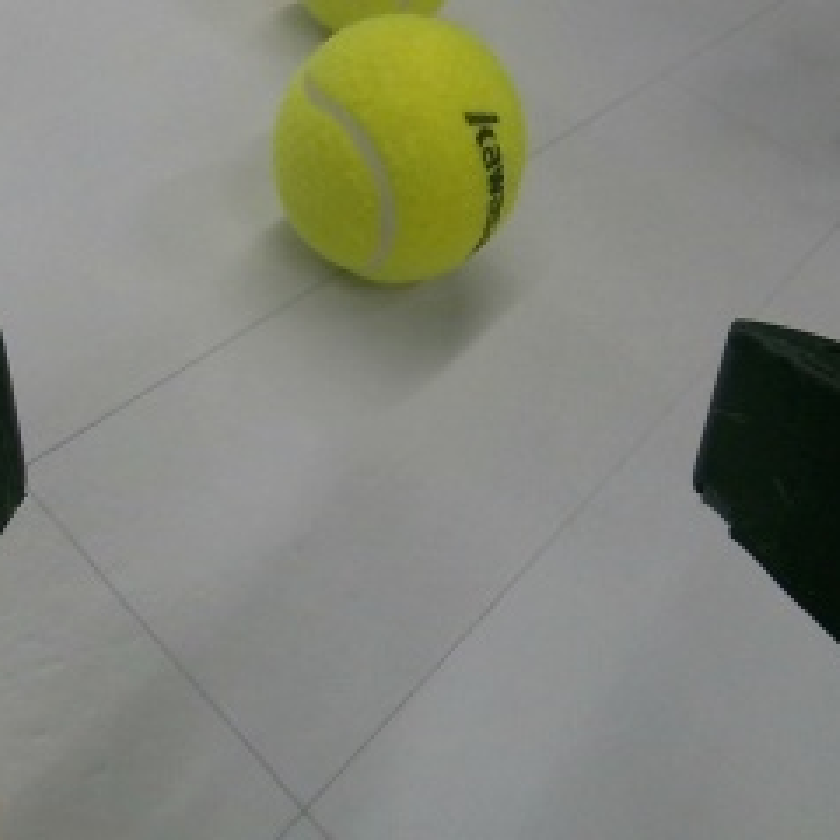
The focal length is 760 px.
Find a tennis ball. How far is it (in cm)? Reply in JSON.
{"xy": [400, 131], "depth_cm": 16.9}
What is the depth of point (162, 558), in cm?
16.0
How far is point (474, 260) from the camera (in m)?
0.231
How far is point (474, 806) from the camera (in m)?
0.140
